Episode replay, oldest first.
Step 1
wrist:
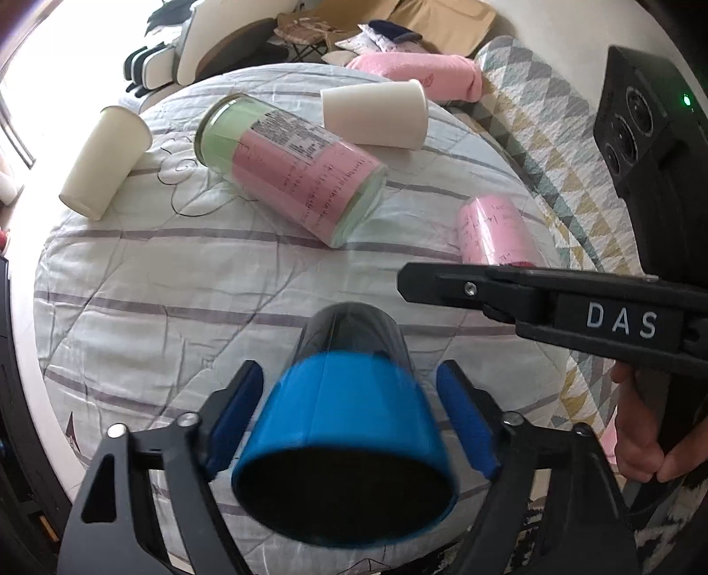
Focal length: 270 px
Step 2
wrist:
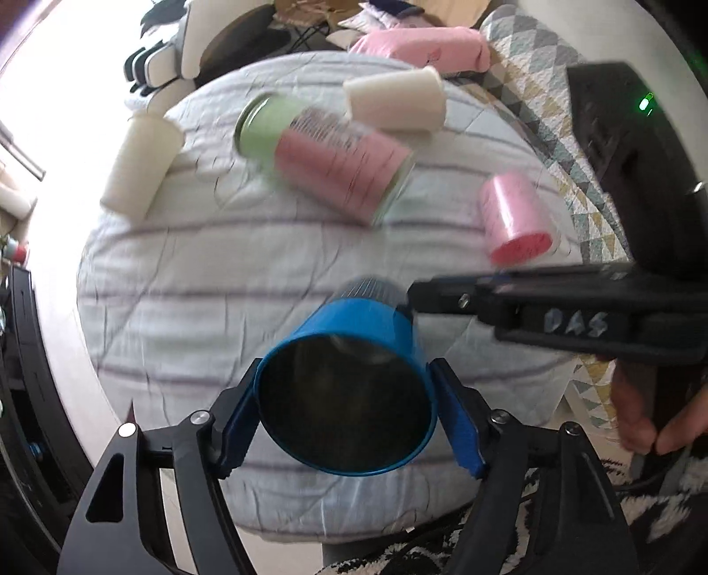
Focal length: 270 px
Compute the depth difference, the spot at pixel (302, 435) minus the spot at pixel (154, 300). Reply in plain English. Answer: Approximately -7.1 centimetres.
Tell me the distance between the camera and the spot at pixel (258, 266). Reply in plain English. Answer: That's 20.2 centimetres.
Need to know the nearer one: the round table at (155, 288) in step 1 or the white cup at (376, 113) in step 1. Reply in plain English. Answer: The round table, by the look of it.
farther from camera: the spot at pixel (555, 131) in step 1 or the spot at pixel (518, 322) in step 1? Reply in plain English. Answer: The spot at pixel (555, 131) in step 1 is more distant.
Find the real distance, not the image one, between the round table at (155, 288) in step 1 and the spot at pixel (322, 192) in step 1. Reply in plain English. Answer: approx 13.5 centimetres
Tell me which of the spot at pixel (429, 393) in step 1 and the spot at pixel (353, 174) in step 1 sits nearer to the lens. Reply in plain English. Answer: The spot at pixel (353, 174) in step 1, I think.
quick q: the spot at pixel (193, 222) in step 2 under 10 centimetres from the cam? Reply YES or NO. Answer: NO
